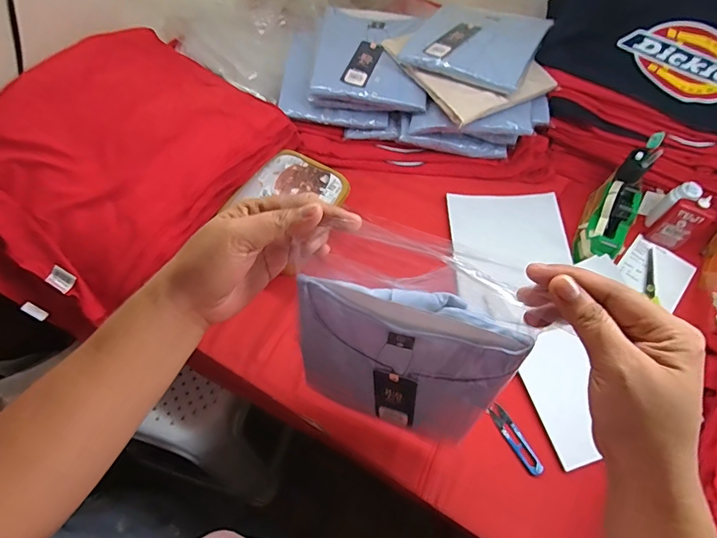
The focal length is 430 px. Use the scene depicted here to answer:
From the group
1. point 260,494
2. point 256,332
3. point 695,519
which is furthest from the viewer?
point 260,494

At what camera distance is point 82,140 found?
26.85 inches

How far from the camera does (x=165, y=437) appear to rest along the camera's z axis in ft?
2.617

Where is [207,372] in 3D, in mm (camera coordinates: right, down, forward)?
(-298, 204, 856)

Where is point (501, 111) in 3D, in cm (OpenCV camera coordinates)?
(24.8, -27.3, 75.4)

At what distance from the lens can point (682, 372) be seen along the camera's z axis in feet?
0.803

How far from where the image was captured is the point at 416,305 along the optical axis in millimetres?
383

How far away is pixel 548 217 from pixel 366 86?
15.89 inches

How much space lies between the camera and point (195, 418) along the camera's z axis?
82.7cm

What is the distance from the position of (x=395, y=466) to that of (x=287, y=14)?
0.986 meters

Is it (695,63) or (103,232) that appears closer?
(103,232)

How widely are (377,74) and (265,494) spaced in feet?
3.839

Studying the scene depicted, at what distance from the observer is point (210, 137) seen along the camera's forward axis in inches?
29.24

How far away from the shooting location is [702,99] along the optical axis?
2.403ft

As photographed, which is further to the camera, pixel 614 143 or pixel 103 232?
pixel 614 143

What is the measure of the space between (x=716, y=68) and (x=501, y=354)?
0.729m

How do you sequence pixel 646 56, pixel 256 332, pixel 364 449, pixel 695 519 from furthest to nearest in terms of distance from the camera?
pixel 646 56 → pixel 256 332 → pixel 364 449 → pixel 695 519

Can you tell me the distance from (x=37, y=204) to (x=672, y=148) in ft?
3.394

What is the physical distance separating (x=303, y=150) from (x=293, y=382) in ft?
1.454

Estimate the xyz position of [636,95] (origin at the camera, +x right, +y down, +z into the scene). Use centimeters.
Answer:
(49.7, -31.0, 77.6)

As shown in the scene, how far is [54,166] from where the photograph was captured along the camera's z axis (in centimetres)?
66.5

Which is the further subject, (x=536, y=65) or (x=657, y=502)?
(x=536, y=65)

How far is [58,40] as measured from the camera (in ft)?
2.524
